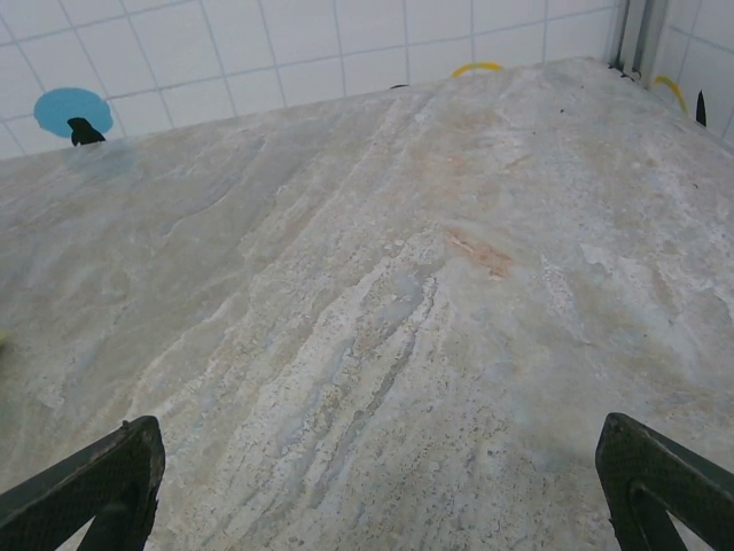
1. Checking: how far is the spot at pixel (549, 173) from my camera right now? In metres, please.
0.311 m.
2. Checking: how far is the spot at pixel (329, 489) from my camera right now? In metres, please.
0.171 m.
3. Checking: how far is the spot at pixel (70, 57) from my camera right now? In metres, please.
0.482 m.
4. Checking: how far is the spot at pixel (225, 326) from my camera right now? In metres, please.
0.248 m.
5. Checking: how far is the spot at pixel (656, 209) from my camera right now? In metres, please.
0.265 m.
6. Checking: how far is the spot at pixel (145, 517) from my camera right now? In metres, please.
0.088 m.
